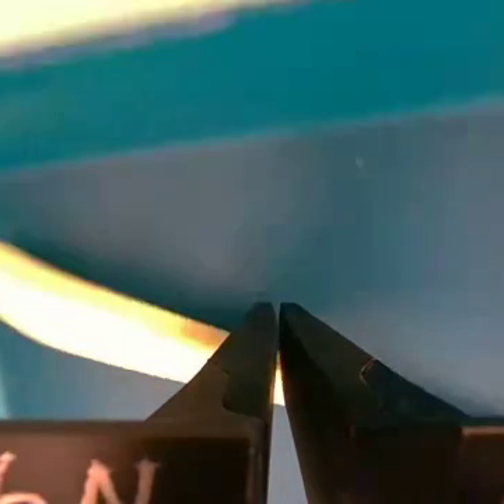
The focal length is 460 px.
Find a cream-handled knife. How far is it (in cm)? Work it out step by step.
Location: (83, 319)
Edges: (76, 355), (103, 287)
Size in pixels = sqrt((103 - 76)^2 + (355 - 287)^2) = 73 px
Physical size ≈ 2.1 cm
Distance = focal length * physical size / size in pixels = 460 * 2.1 / 73 = 13.2 cm
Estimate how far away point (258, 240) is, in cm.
12.5
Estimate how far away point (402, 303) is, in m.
0.120
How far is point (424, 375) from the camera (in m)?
0.122
